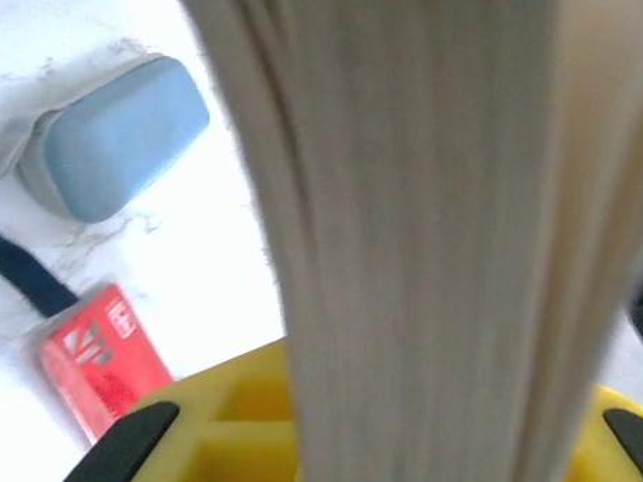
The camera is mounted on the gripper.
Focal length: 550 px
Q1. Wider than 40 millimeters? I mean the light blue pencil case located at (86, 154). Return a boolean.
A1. True

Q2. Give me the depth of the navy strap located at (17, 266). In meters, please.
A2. Approximately 0.327 meters.

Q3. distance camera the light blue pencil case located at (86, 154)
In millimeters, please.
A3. Approximately 360 millimeters.

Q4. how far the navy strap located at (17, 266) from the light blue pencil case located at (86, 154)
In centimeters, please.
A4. Approximately 8.0 centimeters.

